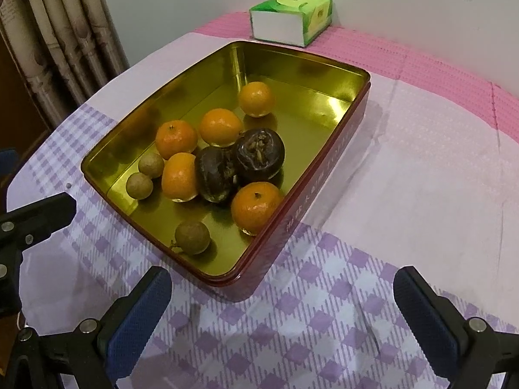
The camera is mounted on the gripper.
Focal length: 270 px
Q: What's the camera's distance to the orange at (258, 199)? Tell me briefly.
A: The camera is 174 mm from the orange at (258, 199).
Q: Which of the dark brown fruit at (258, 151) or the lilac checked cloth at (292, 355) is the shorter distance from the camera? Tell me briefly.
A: The lilac checked cloth, by the look of it.
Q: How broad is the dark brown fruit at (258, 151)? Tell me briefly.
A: Around 36 mm across.
